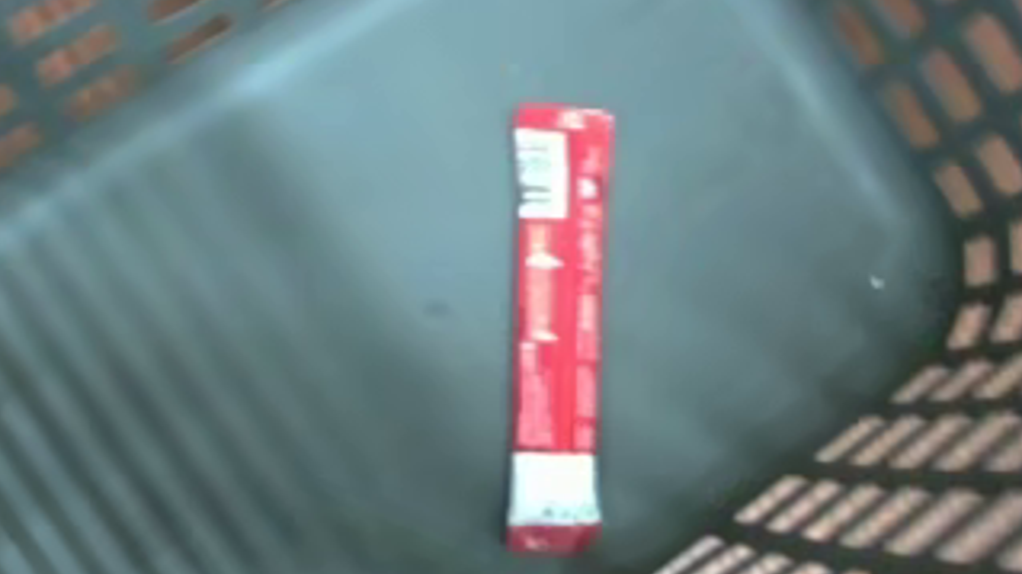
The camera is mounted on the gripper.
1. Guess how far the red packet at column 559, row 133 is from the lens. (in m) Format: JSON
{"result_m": 0.376}
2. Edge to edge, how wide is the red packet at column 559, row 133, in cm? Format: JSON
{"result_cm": 3.0}
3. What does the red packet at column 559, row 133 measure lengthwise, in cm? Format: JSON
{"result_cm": 16.0}
